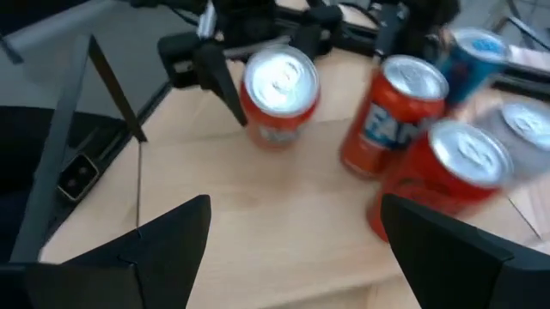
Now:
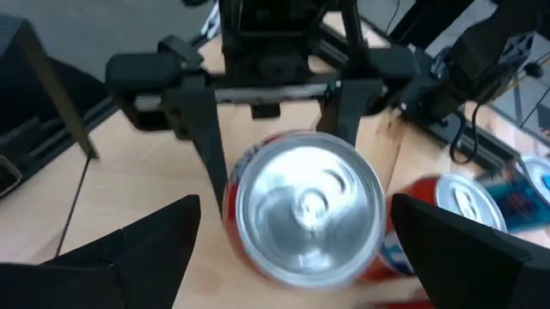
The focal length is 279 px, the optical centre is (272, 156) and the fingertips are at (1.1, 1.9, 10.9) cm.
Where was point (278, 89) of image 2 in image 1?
[260, 43]
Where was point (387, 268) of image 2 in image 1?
[379, 150]
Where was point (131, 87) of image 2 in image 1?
[173, 53]
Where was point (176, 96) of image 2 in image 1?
[199, 53]
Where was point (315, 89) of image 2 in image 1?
[283, 40]
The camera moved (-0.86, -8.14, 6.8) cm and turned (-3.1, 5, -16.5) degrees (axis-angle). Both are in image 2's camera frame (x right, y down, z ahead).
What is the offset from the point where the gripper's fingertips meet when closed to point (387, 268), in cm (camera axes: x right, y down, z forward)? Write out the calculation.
Same point in image 1: (379, 150)
Lens distortion: small
With the camera's turn undone = (379, 150) rotated by (3.1, -5, 16.5) degrees = (352, 162)
Shift in y = 162 - 268 = -106 px
Pixels from centre = 162 - 156 = 6 px
Depth = (focal length × move down - pixels from centre × move ahead) / shift = (279 × (-8.14) - 6 × 6.8) / (-106) = (-2271.06 - 40.8) / (-106) = -2311.86 / (-106) = 21.8 cm
Right of the camera = (x - centre x) × depth / focal length = (387 - 272) × 21.8 / 279 = 9.0 cm
Down from the camera = (y - centre y) × depth / focal length = (268 - 156) × 21.8 / 279 = 8.8 cm
Offset = (right, down, depth) - fingertips = (9.0, 8.8, 21.8) - (1.1, 1.9, 10.9) = (7.9, 6.9, 10.9) cm
If I closed now, would that point be between the fingertips? no
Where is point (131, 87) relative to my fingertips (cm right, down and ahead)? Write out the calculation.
Same point in image 1: (173, 53)
Lens distortion: small
With the camera's turn undone = (173, 53) rotated by (3.1, -5, 16.5) degrees = (180, 3)
Shift in y = 3 - 87 = -84 px
Pixels from centre = 3 - 156 = -153 px
Depth = (focal length × move down - pixels from centre × move ahead) / shift = (279 × (-8.14) - (-153) × 6.8) / (-84) = (-2271.06 - (-1040.4)) / (-84) = -1230.66 / (-84) = 14.7 cm
Right of the camera = (x - centre x) × depth / focal length = (131 - 272) × 14.7 / 279 = -7.4 cm
Down from the camera = (y - centre y) × depth / focal length = (87 - 156) × 14.7 / 279 = -3.6 cm
Offset = (right, down, depth) - fingertips = (-7.4, -3.6, 14.7) - (1.1, 1.9, 10.9) = (-8.5, -5.5, 3.8) cm
If I closed now, would that point be between the fingertips? no
